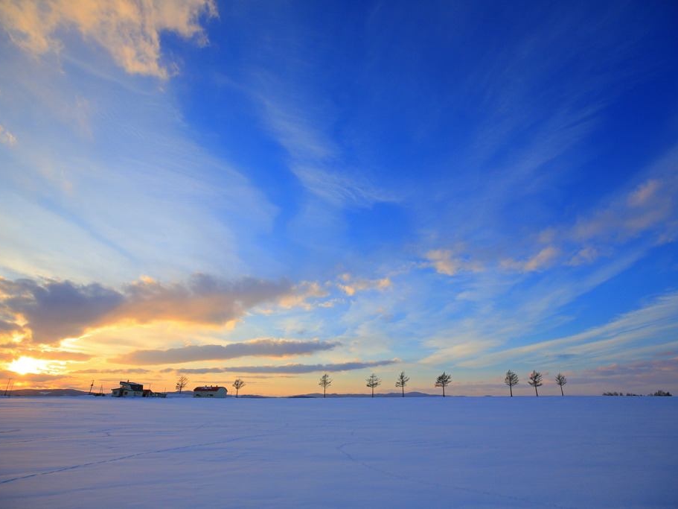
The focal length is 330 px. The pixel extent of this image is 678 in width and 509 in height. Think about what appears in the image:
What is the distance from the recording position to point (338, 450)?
14.0m

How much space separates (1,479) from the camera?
26.9 feet

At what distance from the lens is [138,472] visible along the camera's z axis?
9.31m

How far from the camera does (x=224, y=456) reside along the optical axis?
1226 cm

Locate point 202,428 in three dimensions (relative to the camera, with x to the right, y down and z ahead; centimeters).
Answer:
(-944, 1144, 2213)

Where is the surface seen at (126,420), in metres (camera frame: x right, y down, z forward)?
(-17.24, 12.89, 25.92)

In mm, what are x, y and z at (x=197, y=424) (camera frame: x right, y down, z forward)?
(-10875, 12426, 24557)

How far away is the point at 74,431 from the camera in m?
18.5

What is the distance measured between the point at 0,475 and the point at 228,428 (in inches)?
596

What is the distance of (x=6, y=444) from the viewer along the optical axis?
13505 millimetres

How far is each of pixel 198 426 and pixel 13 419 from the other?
1512 cm

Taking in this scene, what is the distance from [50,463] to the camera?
10.3m

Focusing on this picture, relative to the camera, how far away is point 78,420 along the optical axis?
81.2 feet

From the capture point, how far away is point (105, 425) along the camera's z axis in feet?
70.9
